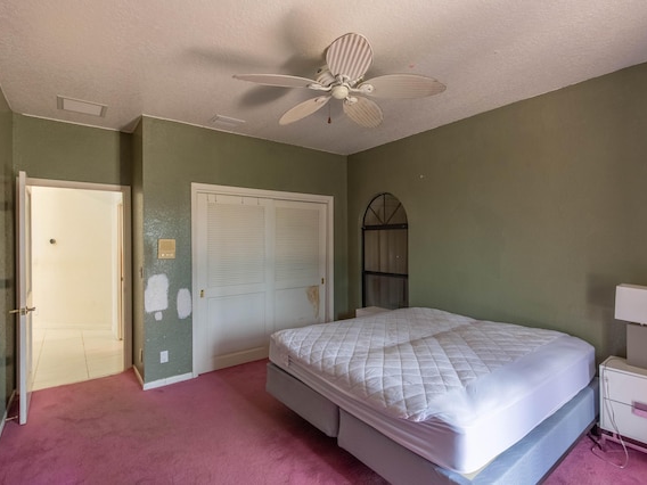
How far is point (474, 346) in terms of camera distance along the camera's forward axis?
2.30 metres

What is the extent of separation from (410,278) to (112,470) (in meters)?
3.01

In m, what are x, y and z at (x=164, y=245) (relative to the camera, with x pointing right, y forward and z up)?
(-1.55, 3.45, -0.03)

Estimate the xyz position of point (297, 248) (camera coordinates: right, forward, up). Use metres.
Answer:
(-0.32, 4.40, -0.08)

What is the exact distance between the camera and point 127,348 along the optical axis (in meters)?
3.81

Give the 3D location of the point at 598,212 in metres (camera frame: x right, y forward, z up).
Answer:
(2.04, 2.45, 0.22)

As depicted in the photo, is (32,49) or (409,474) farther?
(32,49)

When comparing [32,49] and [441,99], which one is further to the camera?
[441,99]

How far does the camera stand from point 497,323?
284cm

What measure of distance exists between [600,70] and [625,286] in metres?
1.51

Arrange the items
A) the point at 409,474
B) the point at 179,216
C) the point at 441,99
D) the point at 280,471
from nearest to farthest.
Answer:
the point at 409,474
the point at 280,471
the point at 441,99
the point at 179,216

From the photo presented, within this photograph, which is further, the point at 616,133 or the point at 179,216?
the point at 179,216

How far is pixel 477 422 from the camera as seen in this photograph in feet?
4.88

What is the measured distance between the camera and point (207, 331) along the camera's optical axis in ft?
12.3

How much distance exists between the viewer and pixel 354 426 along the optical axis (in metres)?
1.96

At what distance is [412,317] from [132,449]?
2377 mm

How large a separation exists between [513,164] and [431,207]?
91 centimetres

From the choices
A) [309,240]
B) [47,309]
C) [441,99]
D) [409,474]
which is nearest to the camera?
[409,474]

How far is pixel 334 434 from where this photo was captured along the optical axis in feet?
6.94

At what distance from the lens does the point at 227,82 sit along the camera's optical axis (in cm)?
261

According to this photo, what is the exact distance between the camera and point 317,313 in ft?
15.0

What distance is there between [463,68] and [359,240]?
2.59 metres

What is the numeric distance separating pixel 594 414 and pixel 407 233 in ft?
7.71
